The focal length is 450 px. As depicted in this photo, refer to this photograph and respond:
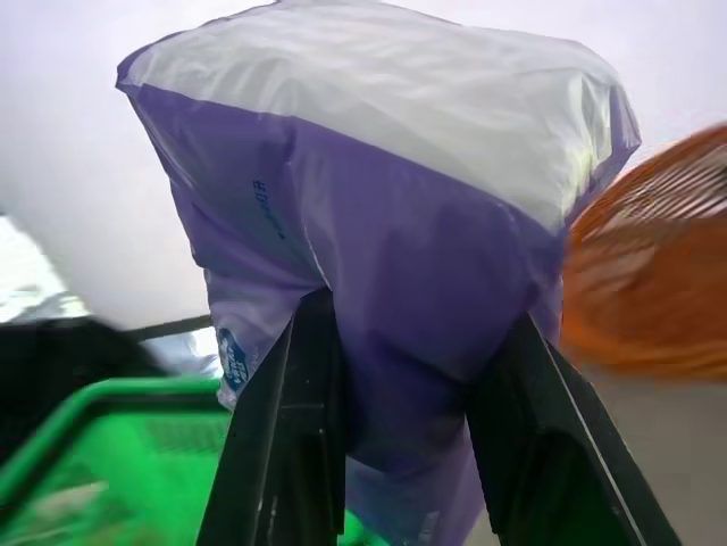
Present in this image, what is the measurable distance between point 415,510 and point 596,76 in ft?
0.287

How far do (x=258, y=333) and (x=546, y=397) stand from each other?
0.258ft

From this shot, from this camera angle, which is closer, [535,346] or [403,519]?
[535,346]

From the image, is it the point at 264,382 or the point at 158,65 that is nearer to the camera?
the point at 264,382

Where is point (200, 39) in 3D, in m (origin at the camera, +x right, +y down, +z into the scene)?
(-0.036, -0.052, 0.099)

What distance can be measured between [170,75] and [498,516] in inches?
3.85

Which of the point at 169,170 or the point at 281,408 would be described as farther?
the point at 169,170

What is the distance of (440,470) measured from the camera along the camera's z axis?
83 millimetres

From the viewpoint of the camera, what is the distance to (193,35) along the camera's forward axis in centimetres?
10.2

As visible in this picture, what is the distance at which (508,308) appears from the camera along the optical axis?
63 millimetres

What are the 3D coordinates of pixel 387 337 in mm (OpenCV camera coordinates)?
(3, 9, 63)

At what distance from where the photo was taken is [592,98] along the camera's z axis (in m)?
0.075

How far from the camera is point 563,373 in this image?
0.208 feet

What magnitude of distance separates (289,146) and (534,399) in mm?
51

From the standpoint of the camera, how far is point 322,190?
0.065 m

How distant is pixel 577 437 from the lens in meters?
0.059

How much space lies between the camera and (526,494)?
64 millimetres

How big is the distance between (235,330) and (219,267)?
2.0 cm

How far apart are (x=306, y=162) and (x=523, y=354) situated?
4.2 centimetres

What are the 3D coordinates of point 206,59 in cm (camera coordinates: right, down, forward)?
(-3.2, -4.3, 8.9)

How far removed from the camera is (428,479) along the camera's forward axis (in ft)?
0.272
